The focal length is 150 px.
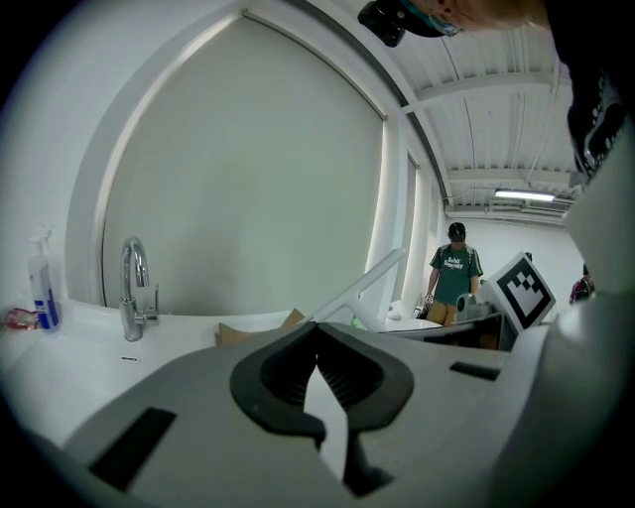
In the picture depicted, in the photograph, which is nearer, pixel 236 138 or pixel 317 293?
pixel 236 138

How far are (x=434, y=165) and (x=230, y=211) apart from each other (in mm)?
2767

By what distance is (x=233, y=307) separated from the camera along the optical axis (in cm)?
58.0

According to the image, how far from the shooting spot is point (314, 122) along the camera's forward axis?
68.4 cm

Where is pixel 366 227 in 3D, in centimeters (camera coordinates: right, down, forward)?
(37.0, -18.9, 109.7)

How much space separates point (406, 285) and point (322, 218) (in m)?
1.597

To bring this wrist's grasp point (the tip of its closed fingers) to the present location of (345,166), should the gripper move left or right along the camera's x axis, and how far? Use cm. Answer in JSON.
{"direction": "right", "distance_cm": 17.1}

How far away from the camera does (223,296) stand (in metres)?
0.551

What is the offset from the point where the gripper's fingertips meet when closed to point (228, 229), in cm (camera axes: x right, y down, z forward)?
(-35.9, -14.4, 42.5)

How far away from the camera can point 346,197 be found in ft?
3.014

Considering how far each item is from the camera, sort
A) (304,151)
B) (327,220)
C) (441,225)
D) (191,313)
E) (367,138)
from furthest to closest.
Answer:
(441,225) > (367,138) > (327,220) > (304,151) > (191,313)

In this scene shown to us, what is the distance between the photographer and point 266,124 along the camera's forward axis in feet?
1.768

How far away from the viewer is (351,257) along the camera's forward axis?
102.8cm

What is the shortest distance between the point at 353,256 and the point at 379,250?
0.786 ft

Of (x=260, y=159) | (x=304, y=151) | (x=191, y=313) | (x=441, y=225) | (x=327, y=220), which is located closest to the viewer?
(x=191, y=313)

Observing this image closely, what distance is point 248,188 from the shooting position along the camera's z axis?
55.6 centimetres

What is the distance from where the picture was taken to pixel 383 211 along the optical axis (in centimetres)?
110.8

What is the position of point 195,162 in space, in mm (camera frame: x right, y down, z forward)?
(-449, -334, 411)

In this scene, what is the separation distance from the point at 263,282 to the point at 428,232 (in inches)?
76.94

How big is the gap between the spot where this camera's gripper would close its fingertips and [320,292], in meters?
0.804

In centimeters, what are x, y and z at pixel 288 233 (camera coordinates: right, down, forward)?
(-14.1, -9.0, 70.3)

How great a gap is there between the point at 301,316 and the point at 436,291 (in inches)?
63.61

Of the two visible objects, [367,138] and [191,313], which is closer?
[191,313]

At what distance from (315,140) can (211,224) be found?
675 millimetres

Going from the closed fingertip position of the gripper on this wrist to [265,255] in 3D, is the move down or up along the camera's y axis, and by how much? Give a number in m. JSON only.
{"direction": "up", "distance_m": 0.040}

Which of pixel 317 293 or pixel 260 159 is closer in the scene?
pixel 260 159

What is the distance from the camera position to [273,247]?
0.666m
